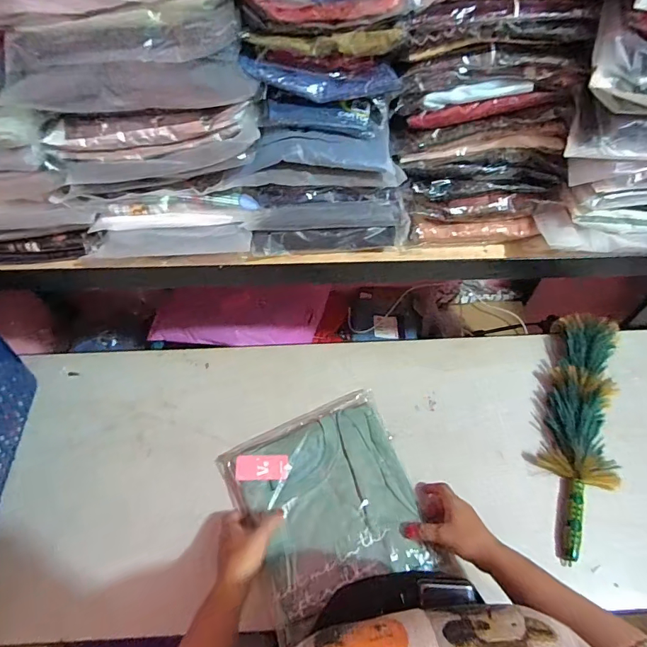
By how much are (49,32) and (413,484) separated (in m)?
0.755

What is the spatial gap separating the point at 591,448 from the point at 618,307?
622mm

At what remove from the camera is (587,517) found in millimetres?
622

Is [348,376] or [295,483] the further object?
[348,376]

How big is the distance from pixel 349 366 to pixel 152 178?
18.16 inches

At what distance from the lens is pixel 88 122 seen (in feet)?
1.912

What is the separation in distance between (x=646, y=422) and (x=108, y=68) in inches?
36.73

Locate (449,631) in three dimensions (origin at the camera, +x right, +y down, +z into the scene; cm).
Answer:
(9.1, 22.0, 30.4)

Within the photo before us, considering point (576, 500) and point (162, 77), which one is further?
point (576, 500)

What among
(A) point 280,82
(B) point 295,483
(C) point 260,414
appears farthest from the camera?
(C) point 260,414

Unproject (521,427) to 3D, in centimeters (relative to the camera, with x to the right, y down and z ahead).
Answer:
(34.0, 17.9, 71.9)

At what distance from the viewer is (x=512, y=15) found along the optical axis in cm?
51.2

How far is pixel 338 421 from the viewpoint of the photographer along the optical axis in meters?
0.705

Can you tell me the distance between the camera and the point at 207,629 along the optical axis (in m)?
0.438

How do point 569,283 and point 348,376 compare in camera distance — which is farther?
point 569,283

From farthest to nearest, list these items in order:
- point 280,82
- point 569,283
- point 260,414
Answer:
point 569,283, point 260,414, point 280,82

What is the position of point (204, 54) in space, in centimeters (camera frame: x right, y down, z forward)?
(-13.6, -30.9, 49.4)

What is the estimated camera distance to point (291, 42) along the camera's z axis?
56.0 cm

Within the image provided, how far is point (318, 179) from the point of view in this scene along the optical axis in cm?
64.4

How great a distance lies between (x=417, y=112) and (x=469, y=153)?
0.354 feet

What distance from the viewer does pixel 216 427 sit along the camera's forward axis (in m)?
0.767

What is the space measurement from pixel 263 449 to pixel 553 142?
0.648 m

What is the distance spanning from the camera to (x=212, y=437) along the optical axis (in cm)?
75.9
